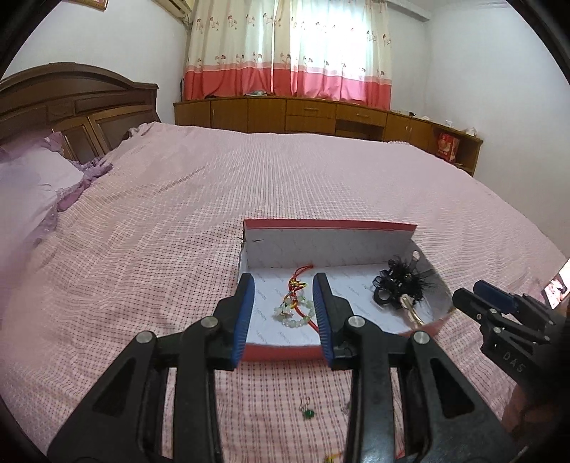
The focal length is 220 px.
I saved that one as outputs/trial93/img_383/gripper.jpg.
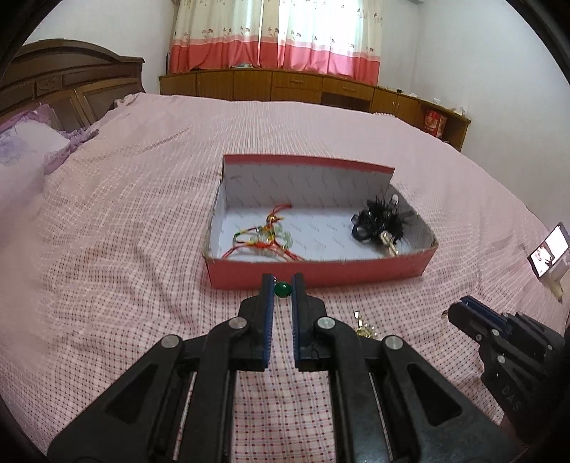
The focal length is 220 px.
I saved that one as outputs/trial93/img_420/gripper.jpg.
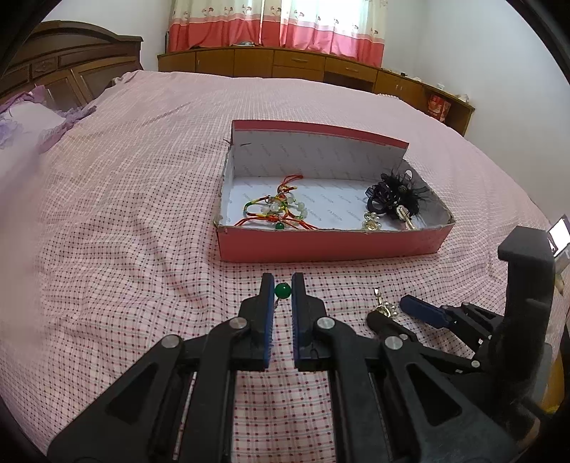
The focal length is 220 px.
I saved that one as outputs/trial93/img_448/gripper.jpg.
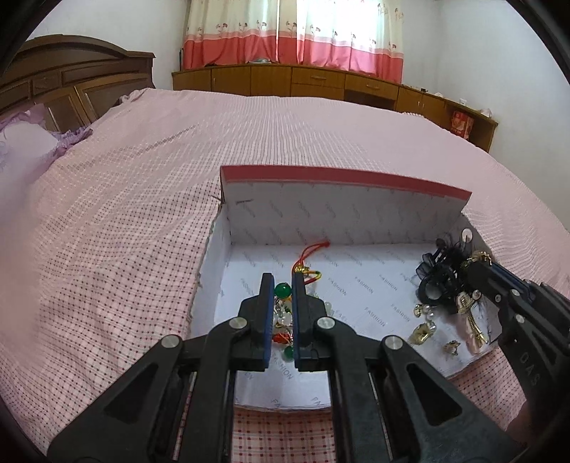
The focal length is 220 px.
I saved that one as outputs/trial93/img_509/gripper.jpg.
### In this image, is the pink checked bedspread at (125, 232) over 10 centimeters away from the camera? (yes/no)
Yes.

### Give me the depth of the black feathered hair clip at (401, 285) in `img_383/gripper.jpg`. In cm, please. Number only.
26.6

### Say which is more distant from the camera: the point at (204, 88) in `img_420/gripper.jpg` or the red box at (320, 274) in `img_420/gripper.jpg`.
point at (204, 88) in `img_420/gripper.jpg`

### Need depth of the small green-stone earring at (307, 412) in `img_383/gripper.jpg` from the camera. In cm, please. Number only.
15.2

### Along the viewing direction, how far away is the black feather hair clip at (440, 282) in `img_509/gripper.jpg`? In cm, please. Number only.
15.8

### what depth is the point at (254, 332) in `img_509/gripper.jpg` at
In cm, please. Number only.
7.5

